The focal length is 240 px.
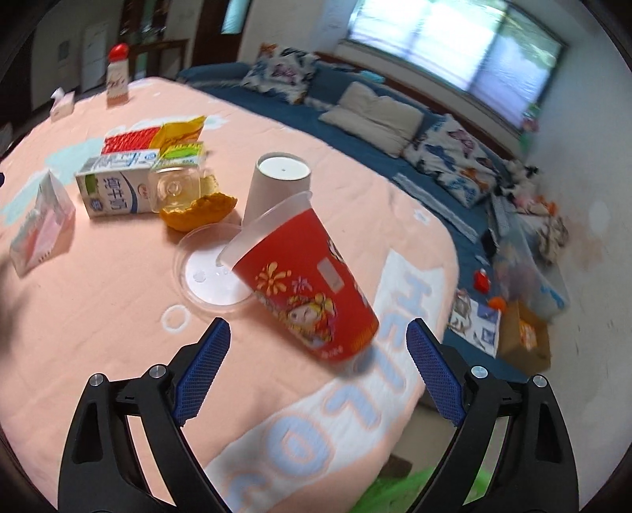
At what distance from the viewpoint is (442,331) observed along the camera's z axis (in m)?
0.26

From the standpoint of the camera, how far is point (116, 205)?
20.7 centimetres

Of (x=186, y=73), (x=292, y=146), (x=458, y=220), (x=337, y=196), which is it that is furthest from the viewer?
(x=186, y=73)

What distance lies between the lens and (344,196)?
1.167ft

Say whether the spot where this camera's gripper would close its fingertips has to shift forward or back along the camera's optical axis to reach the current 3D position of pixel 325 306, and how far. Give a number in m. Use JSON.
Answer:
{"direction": "forward", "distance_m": 0.026}

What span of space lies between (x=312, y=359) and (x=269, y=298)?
0.241 ft

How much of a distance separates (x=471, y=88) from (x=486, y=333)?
227.0cm

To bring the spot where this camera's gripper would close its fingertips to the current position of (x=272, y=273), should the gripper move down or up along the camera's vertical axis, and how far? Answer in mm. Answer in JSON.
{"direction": "up", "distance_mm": 25}

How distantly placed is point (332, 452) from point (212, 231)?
0.795 feet

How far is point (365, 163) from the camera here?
120.2cm

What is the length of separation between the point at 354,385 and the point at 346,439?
1.96 inches

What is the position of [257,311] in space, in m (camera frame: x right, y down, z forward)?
(-0.053, 0.050, 0.206)

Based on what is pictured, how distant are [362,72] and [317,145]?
5.565 ft

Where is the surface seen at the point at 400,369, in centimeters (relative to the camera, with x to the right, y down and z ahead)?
(8.0, 11.2, 20.9)

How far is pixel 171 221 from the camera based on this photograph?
0.667 ft

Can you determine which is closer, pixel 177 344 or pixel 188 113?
pixel 177 344

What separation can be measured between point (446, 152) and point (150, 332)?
167.1 centimetres

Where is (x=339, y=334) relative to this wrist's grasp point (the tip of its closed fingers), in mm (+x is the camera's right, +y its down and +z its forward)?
(14, 18, 30)

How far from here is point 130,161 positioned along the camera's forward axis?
0.624ft

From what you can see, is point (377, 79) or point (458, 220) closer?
point (458, 220)

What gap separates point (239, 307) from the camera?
0.20 meters

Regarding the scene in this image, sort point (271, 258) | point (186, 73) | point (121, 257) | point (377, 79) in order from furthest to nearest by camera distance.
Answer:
point (377, 79) > point (186, 73) > point (121, 257) > point (271, 258)

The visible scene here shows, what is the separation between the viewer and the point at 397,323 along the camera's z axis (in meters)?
0.24

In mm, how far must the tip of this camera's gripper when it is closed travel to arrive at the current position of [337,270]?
43

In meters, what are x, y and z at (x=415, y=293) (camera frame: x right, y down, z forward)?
(0.119, 0.047, 0.278)

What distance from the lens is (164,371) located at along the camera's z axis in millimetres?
65

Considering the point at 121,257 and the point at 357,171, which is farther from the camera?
the point at 357,171
